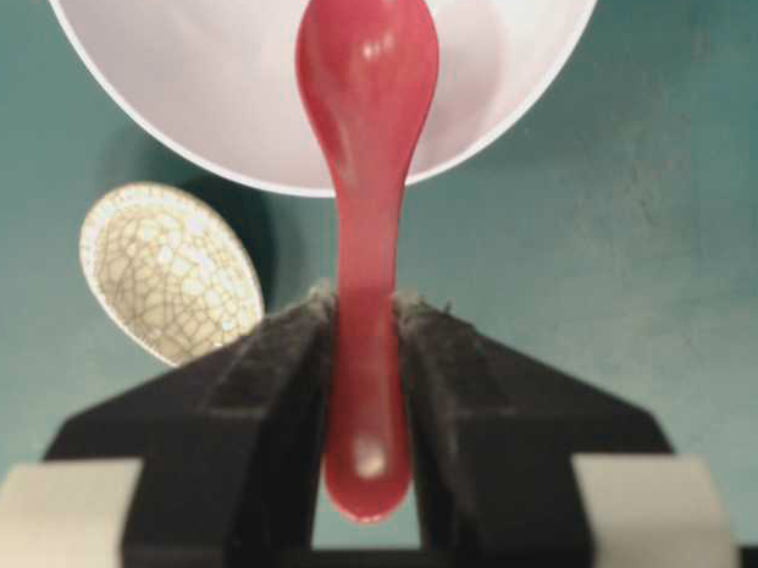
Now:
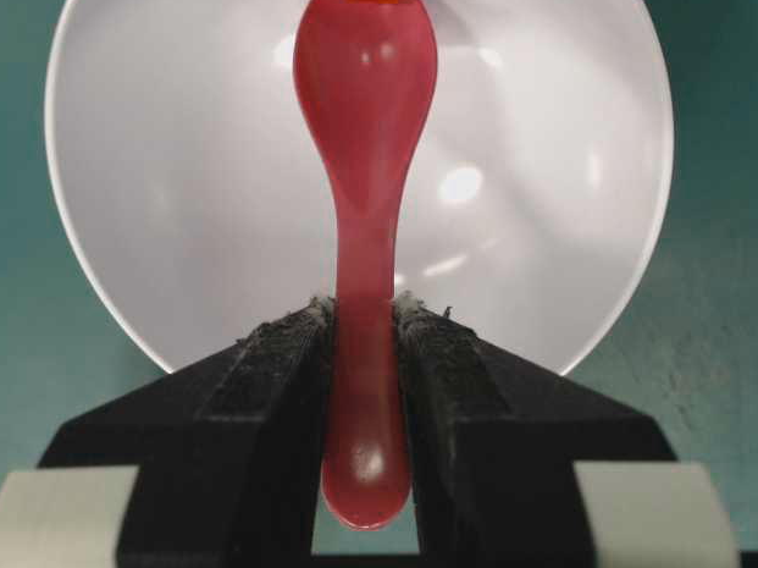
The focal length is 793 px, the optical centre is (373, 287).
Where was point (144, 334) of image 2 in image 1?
[126, 88]
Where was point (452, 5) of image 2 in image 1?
out of view
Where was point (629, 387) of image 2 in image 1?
[592, 182]
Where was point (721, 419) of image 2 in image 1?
[680, 213]
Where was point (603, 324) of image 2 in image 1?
[559, 56]
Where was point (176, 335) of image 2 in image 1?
[157, 94]
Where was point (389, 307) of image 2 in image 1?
moved
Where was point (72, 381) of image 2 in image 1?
[59, 193]
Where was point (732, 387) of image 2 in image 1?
[690, 179]
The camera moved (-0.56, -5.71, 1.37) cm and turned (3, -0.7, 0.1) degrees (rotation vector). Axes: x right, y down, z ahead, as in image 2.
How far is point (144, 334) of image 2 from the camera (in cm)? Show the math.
Match in image 1: (126, 88)
Lens distortion: small
Corrected for the turn = (126, 88) rotated by (-3, 0.7, -0.1) degrees = (139, 133)
Shift in y = 133 - 334 = -201 px
Pixels from centre = 133 - 287 = -154 px
Depth = (focal length * move down - pixels from centre * move ahead) / shift = (793 * (-5.71) - (-154) * 1.37) / (-201) = (-4528.03 - (-210.98)) / (-201) = -4317.05 / (-201) = 21.5 cm
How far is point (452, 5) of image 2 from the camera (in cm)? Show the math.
Match in image 1: out of view, so can't triangulate
Depth ≈ 22.1 cm
